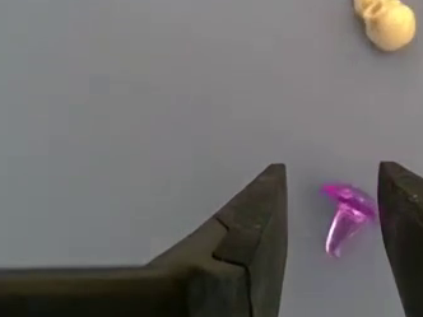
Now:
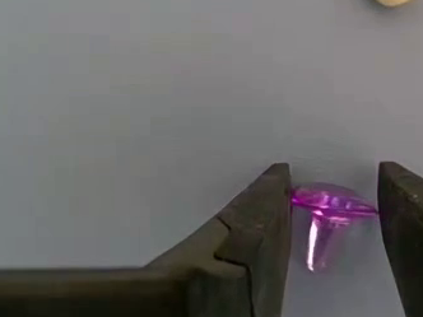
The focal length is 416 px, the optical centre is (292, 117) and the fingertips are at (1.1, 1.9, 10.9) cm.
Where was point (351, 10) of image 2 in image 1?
[355, 53]
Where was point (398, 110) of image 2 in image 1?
[392, 133]
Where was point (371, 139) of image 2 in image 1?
[365, 156]
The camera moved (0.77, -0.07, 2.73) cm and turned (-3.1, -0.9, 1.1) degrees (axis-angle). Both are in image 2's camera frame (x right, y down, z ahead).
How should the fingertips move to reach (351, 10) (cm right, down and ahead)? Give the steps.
In image 1: (355, 53)
Lens distortion: small
Without the rotation = (355, 53) rotated by (3.1, 0.9, -1.1) degrees = (361, 28)
Parallax in y = 28 - 10 = 18 px
Pixels from centre = 28 - 117 = -89 px
Depth = (focal length * move down - pixels from centre * move ahead) / parallax = (416 * (-0.07) - (-89) * 2.73) / 18 = (-29.12 - (-242.97)) / 18 = 213.85 / 18 = 11.9 cm
Right of the camera = (x - centre x) * depth / focal length = (351 - 292) * 11.9 / 416 = 1.7 cm
Down from the camera = (y - centre y) * depth / focal length = (10 - 117) * 11.9 / 416 = -3.1 cm
From the fingertips = (right, down, depth) - fingertips = (1.7, -3.1, 11.9) - (1.1, 1.9, 10.9) = (0.6, -5.0, 1.0) cm
Between the fingers? no
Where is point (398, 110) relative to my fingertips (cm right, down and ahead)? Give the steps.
In image 1: (392, 133)
Lens distortion: small
Without the rotation = (392, 133) rotated by (3.1, 0.9, -1.1) degrees = (399, 109)
Parallax in x = 399 - 398 = 1 px, too small to triangulate
Estimated depth ~ 11.5 cm
Right of the camera = (x - centre x) * depth / focal length = (398 - 292) * 11.5 / 416 = 2.9 cm
Down from the camera = (y - centre y) * depth / focal length = (110 - 117) * 11.5 / 416 = -0.2 cm
From the fingertips = (right, down, depth) - fingertips = (2.9, -0.2, 11.5) - (1.1, 1.9, 10.9) = (1.8, -2.1, 0.6) cm
Between the fingers? maybe
